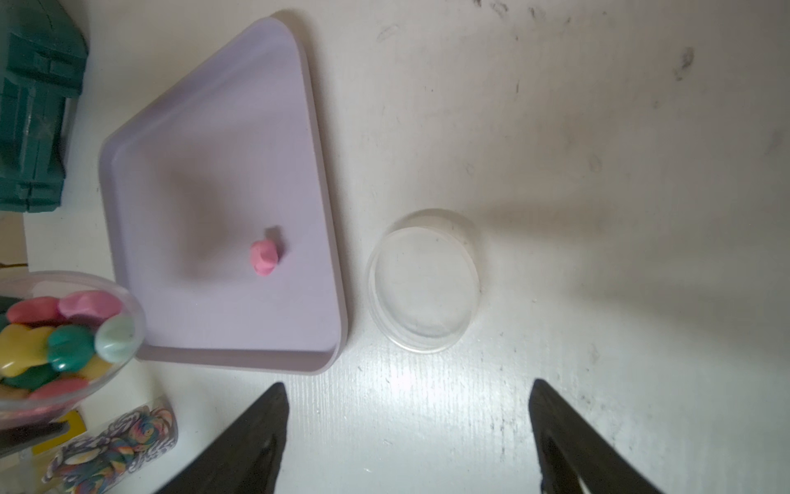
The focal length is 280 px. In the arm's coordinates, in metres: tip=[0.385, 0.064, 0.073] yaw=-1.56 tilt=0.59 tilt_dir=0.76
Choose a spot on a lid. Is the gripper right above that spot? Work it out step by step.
Lid: at (423, 282)
Spot straight below the gripper: (449, 337)
Gap right in the image: about -0.017 m
Gap up in the image: about 0.026 m
Image right, in the arm's axes = (cos(yaw), sin(yaw)) = (cos(-1.56), sin(-1.56)) = (0.011, -1.000)
Image up, in the arm's axes = (-sin(yaw), cos(yaw)) = (1.000, 0.011)
Move = gap right * image right + gap up * image up = -0.017 * (0.011, -1.000) + 0.026 * (1.000, 0.011) = (0.026, 0.017) m
Target = tip + move = (0.385, 0.064) + (0.026, 0.017) = (0.411, 0.081) m
Length of the move = sqrt(0.026^2 + 0.017^2) = 0.031 m
Lined up (within 0.02 m)? 0.031 >= 0.02, so no
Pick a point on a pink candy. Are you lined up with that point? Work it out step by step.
Pink candy: at (265, 256)
Spot straight below the gripper: (449, 337)
Gap right in the image: about -0.130 m
Gap up in the image: about 0.036 m
Image right, in the arm's axes = (cos(yaw), sin(yaw)) = (cos(-1.56), sin(-1.56)) = (0.011, -1.000)
Image up, in the arm's axes = (-sin(yaw), cos(yaw)) = (1.000, 0.011)
Move = gap right * image right + gap up * image up = -0.130 * (0.011, -1.000) + 0.036 * (1.000, 0.011) = (0.035, 0.130) m
Target = tip + move = (0.385, 0.064) + (0.035, 0.130) = (0.420, 0.194) m
Length of the move = sqrt(0.035^2 + 0.130^2) = 0.135 m
Lined up (within 0.02 m)? 0.135 >= 0.02, so no
